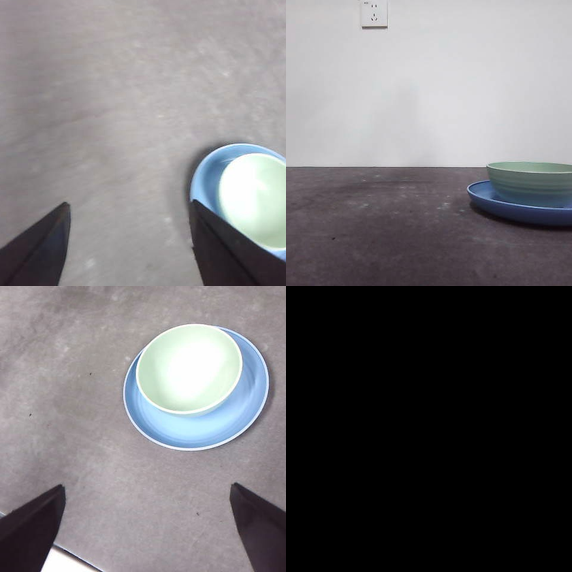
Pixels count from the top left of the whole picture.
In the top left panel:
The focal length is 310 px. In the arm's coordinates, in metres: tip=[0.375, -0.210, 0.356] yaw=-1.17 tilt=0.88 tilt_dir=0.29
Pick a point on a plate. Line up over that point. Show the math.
Plate: at (208, 173)
Where the gripper would land: (97, 281)
Offset right in the image ≈ 0.165 m
Offset up in the image ≈ 0.155 m
Image right, in the arm's axes = (cos(yaw), sin(yaw)) = (cos(-1.17), sin(-1.17)) = (0.390, -0.921)
Image up, in the arm's axes = (-sin(yaw), cos(yaw)) = (0.921, 0.390)
Move = offset right × image right + offset up × image up = 0.165 × (0.390, -0.921) + 0.155 × (0.921, 0.390) = (0.207, -0.092) m
Goal = tip + move = (0.375, -0.210) + (0.207, -0.092) = (0.582, -0.302) m
Distance to move = √(0.207² + (-0.092)²) = 0.227 m
Lined up to begin with (within 0.02 m)? 0.227 ≥ 0.02, so no
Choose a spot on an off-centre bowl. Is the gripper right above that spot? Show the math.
Off-centre bowl: at (267, 200)
Where the gripper would land: (97, 281)
Offset right in the image ≈ 0.261 m
Offset up in the image ≈ 0.120 m
Image right, in the arm's axes = (cos(yaw), sin(yaw)) = (cos(-1.17), sin(-1.17)) = (0.390, -0.921)
Image up, in the arm's axes = (-sin(yaw), cos(yaw)) = (0.921, 0.390)
Move = offset right × image right + offset up × image up = 0.261 × (0.390, -0.921) + 0.120 × (0.921, 0.390) = (0.212, -0.194) m
Goal = tip + move = (0.375, -0.210) + (0.212, -0.194) = (0.587, -0.404) m
Distance to move = √(0.212² + (-0.194)²) = 0.287 m
Lined up (within 0.02 m)? 0.287 ≥ 0.02, so no
